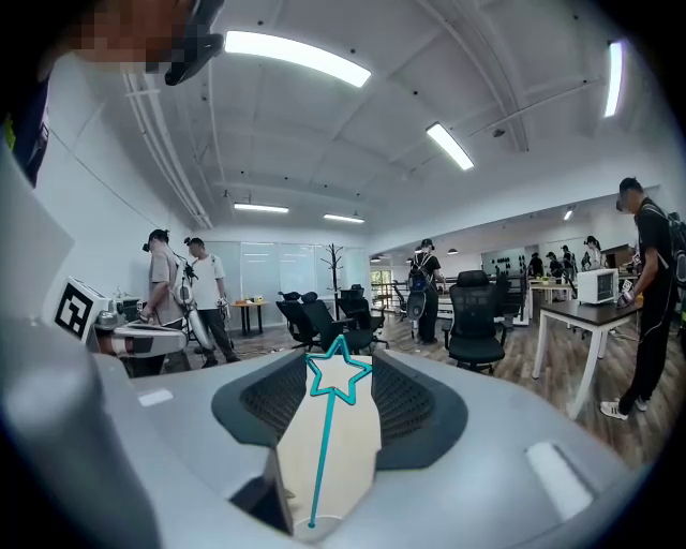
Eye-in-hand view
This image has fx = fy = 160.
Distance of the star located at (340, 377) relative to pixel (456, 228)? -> ~13.4 ft
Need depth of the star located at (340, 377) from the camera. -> ~1.9 ft
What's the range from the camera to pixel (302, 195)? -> ~13.5 ft
